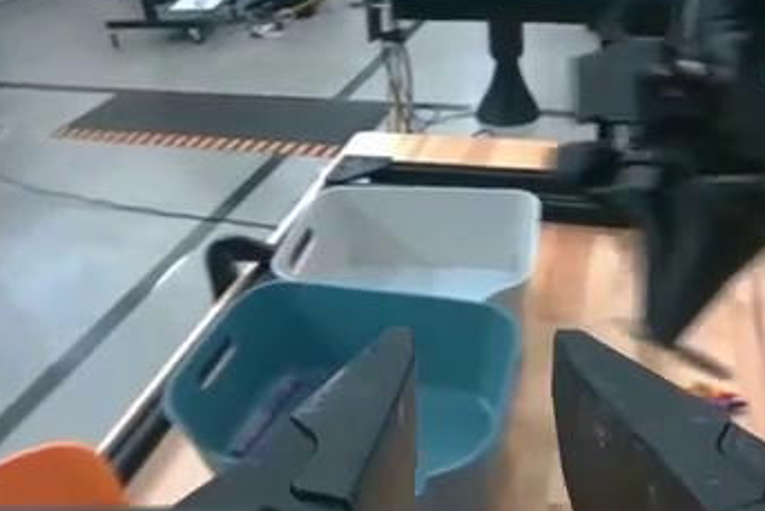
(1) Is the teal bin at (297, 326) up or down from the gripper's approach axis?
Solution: down
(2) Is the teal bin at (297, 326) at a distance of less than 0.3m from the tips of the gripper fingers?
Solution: nope
